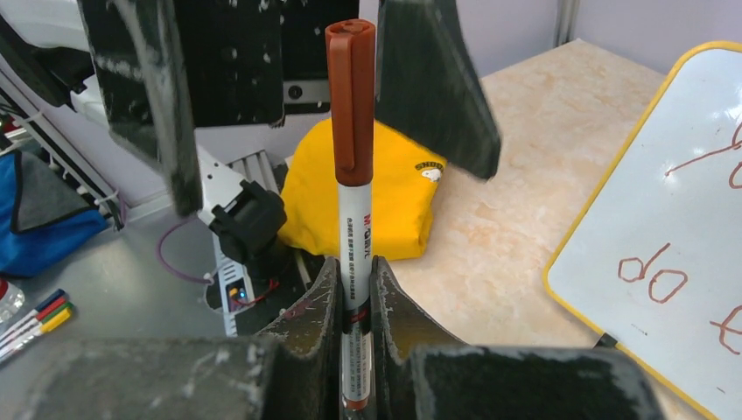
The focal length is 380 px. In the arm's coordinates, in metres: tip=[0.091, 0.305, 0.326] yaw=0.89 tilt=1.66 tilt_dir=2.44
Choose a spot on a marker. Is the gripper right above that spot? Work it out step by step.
Marker: pixel (353, 201)
Where the gripper would land: below the picture
Error right in the picture ≈ 0.006 m
Error up in the picture ≈ -0.013 m (as if seen from straight overhead; perspective puts the point's pixel above the landing spot)
Picture right, in the arm's axes = (cos(yaw), sin(yaw)) = (cos(0.89), sin(0.89)) = (0.629, 0.777)
Picture up, in the arm's axes = (-sin(yaw), cos(yaw)) = (-0.777, 0.629)
Move = error right × picture right + error up × picture up = 0.006 × (0.629, 0.777) + (-0.013) × (-0.777, 0.629) = (0.014, -0.004) m
Target = tip + move = (0.091, 0.305) + (0.014, -0.004) = (0.105, 0.301) m
Distance to move = √(0.014² + (-0.004)²) = 0.015 m
Lined up (within 0.02 m)? 0.015 < 0.02, so yes
